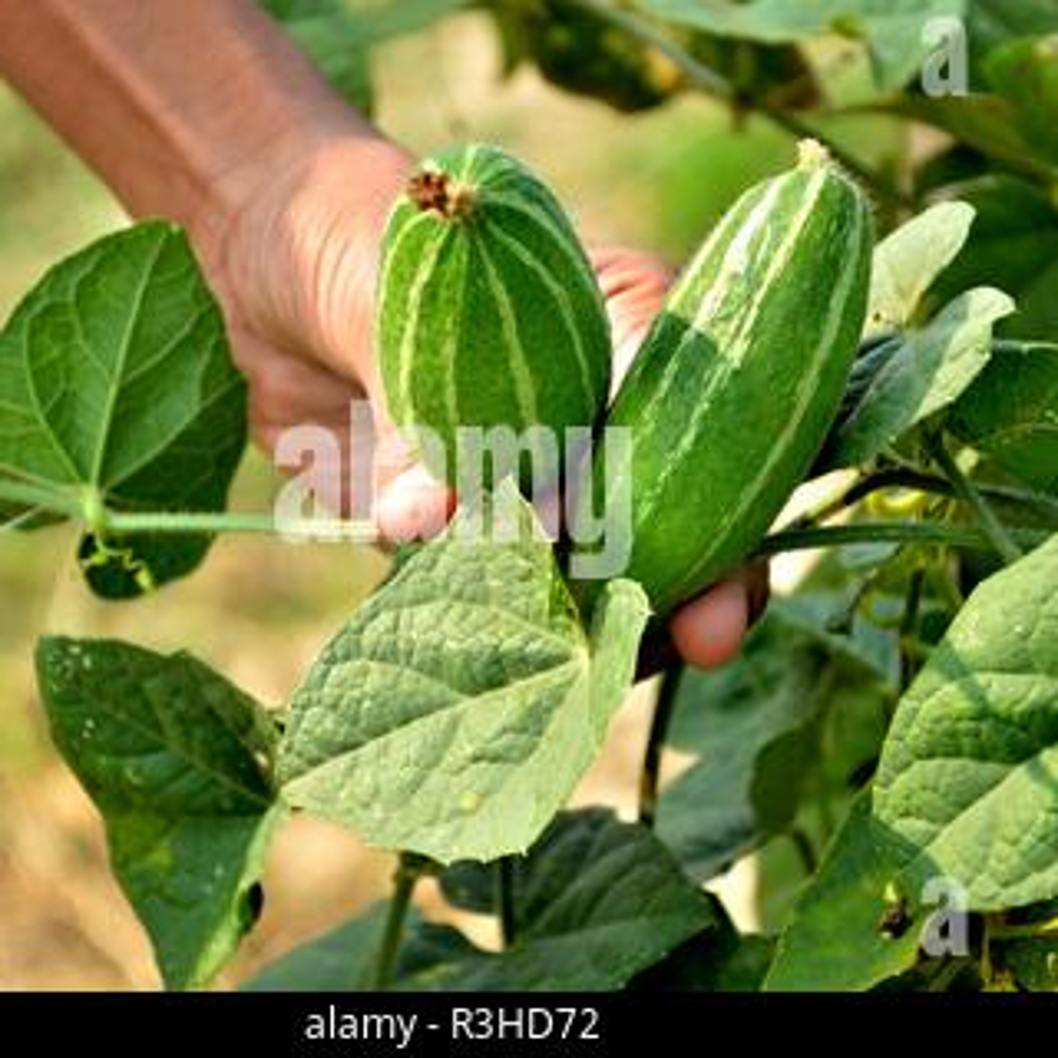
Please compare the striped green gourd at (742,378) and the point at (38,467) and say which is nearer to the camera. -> striped green gourd at (742,378)
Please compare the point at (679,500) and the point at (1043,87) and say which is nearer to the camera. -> point at (679,500)
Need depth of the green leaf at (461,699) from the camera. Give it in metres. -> 0.810
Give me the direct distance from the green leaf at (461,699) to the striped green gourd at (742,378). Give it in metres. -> 0.089
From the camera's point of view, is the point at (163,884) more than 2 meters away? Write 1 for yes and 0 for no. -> 0
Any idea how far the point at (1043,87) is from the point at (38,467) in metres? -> 0.266
